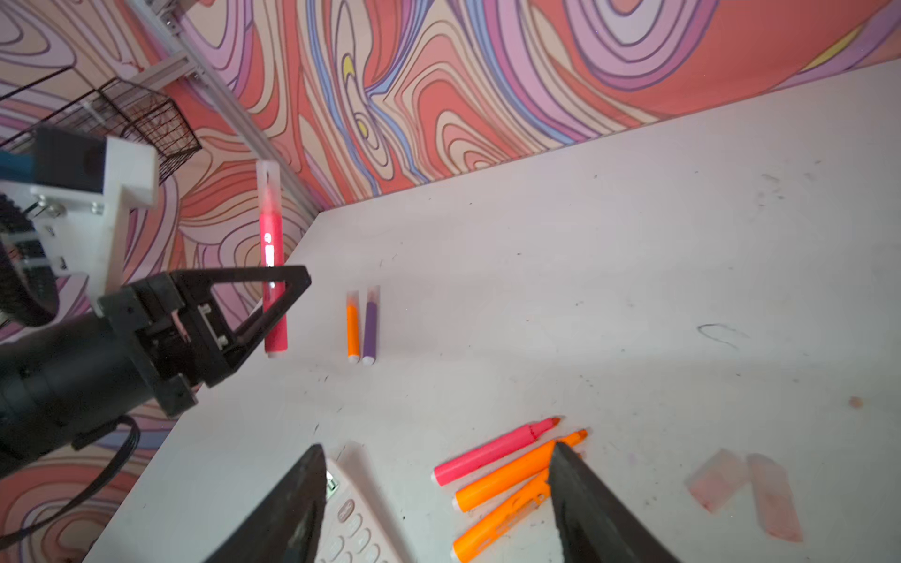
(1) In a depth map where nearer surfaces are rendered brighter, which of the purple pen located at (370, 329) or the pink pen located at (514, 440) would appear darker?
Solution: the purple pen
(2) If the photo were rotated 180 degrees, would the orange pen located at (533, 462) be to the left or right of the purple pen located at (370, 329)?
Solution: left
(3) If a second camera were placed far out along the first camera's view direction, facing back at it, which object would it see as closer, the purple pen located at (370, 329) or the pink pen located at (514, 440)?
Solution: the purple pen
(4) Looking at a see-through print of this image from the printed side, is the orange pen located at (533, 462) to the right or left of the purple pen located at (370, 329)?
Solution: right
